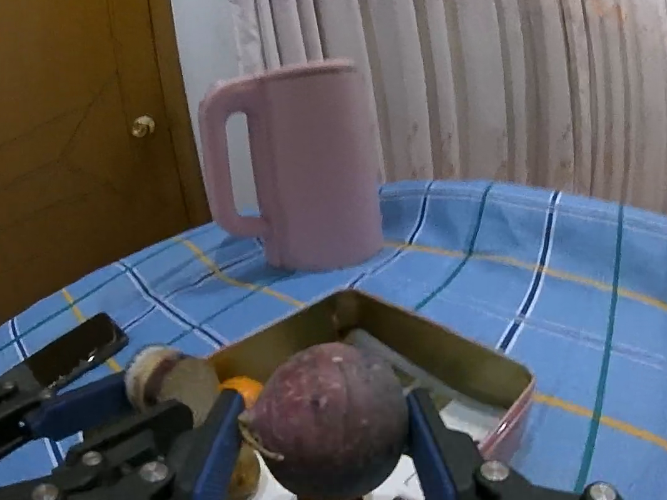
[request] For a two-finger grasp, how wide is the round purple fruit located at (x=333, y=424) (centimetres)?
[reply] Approximately 4.5 centimetres.
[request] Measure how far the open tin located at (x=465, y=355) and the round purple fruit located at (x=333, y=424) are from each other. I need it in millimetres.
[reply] Approximately 131 millimetres.
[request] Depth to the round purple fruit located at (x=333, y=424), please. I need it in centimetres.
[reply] Approximately 9.4 centimetres.
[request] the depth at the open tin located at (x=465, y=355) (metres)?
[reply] Approximately 0.201 metres.
